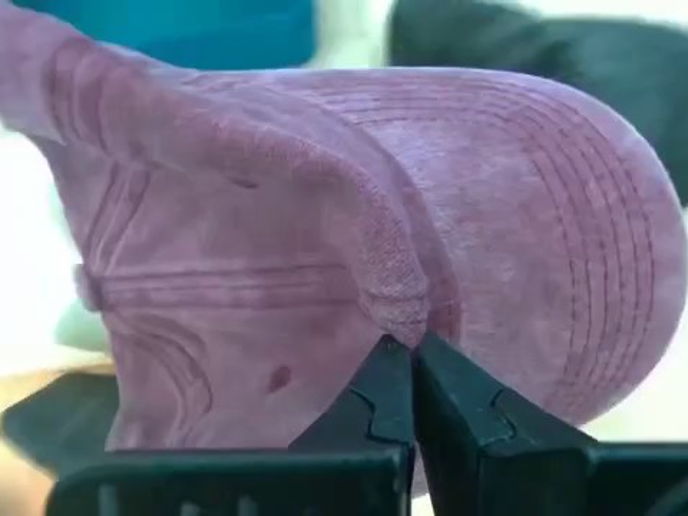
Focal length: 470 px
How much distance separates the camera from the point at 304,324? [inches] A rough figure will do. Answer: about 5 in
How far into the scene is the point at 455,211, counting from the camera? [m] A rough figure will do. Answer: about 0.12 m
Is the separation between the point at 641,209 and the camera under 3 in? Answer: no
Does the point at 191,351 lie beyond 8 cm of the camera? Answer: yes
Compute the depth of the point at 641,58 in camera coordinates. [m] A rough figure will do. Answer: about 0.27 m
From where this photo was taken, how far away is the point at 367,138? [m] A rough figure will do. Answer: about 0.12 m
